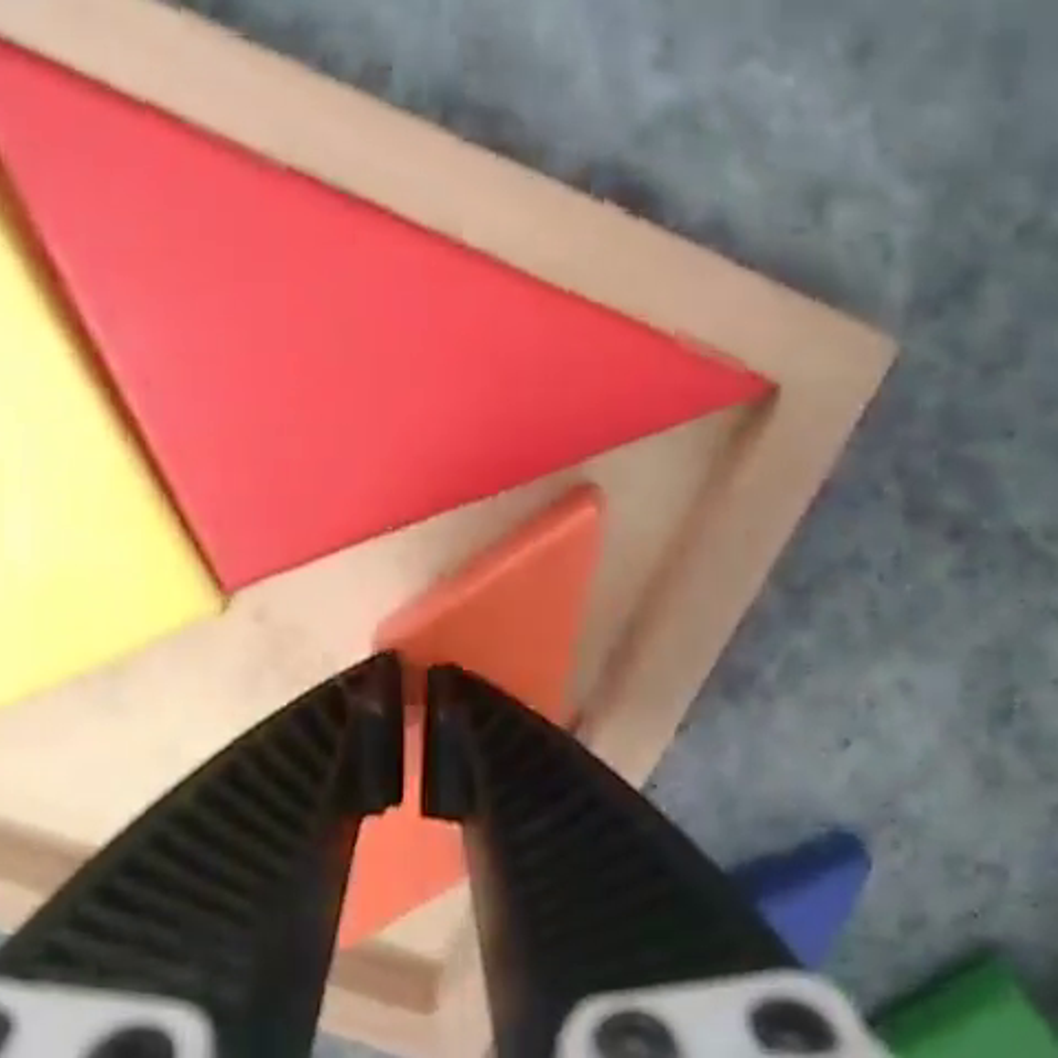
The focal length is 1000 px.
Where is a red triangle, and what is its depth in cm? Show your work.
Location: (338, 375)
Opposite edges: (201, 542), (352, 199)
Apparent size = sqrt((352 - 201)**2 + (542 - 199)**2) = 375 px
Real size ~ 4.4 cm
Depth = focal length * real size / apparent size = 1000 * 4.4 / 375 = 11.7 cm
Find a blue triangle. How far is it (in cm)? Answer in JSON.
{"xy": [807, 887], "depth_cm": 14.1}
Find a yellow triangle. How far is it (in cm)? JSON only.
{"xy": [1, 549], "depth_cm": 12.3}
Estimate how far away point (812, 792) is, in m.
0.146
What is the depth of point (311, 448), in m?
0.117
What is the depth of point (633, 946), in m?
0.082
